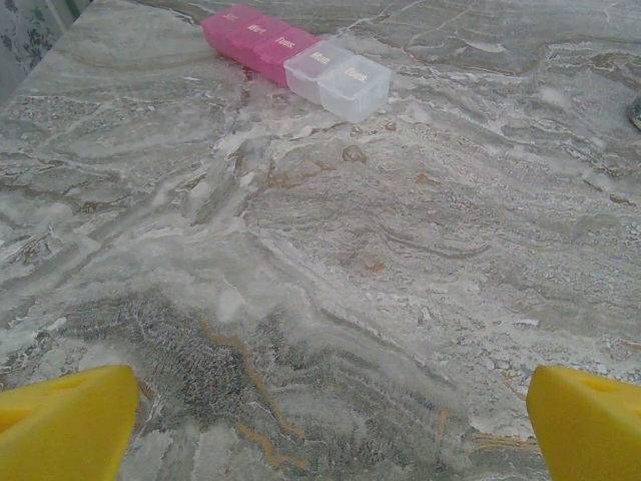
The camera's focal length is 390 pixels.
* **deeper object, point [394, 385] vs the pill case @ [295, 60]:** The pill case @ [295, 60].
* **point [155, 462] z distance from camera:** 5.2 in.
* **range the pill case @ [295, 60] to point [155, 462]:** 8.7 in.
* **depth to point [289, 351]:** 6.1 in.
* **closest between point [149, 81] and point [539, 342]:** Point [539, 342].
